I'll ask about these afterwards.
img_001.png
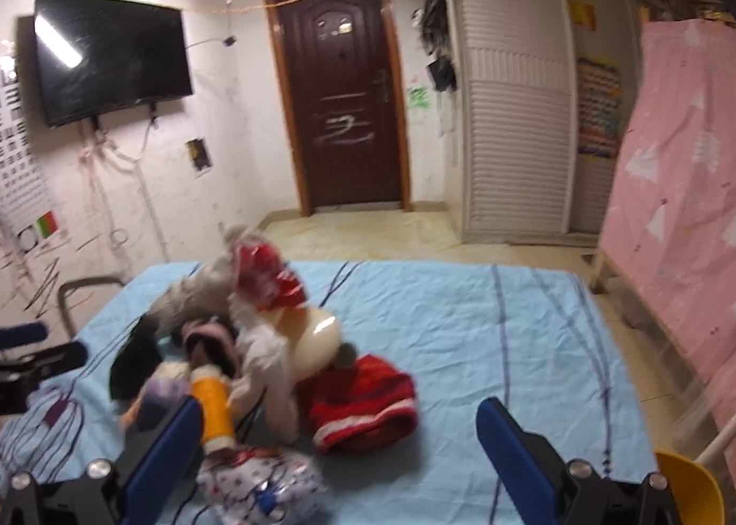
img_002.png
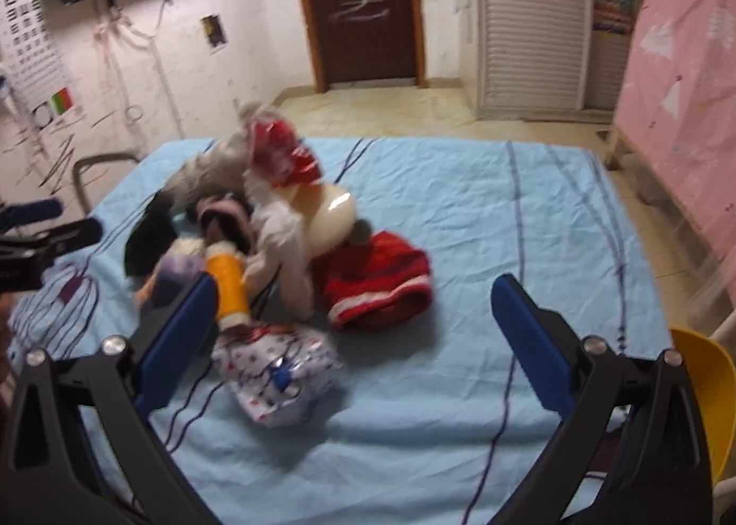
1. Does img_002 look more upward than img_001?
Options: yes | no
no
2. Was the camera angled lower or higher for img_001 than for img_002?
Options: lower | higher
higher
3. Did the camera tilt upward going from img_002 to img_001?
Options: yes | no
yes
